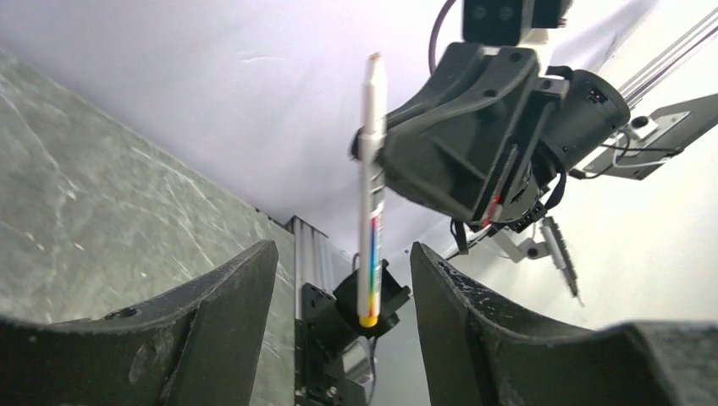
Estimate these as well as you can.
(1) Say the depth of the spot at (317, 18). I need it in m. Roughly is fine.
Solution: I'd estimate 0.58 m.
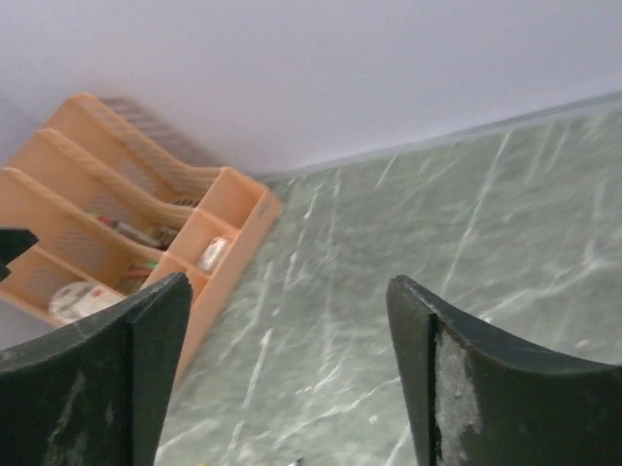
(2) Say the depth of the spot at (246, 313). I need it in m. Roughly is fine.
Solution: I'd estimate 0.58 m.
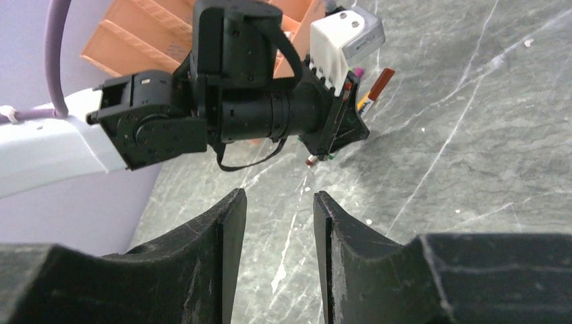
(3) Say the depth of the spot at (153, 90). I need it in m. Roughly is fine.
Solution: I'd estimate 0.23 m.
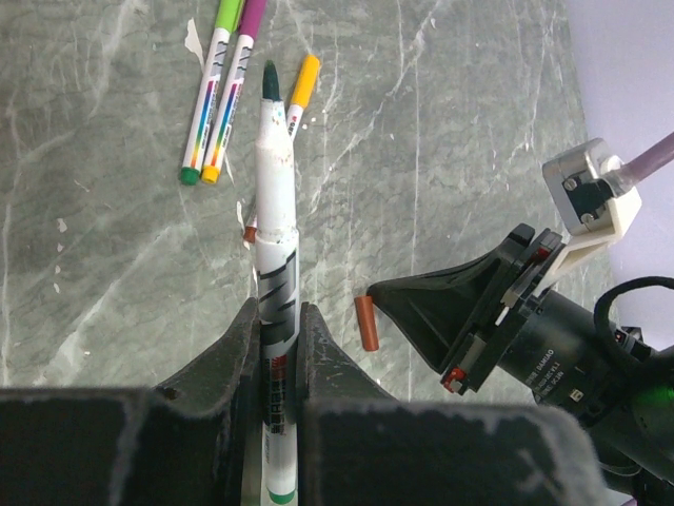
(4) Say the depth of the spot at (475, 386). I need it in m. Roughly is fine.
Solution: I'd estimate 0.28 m.
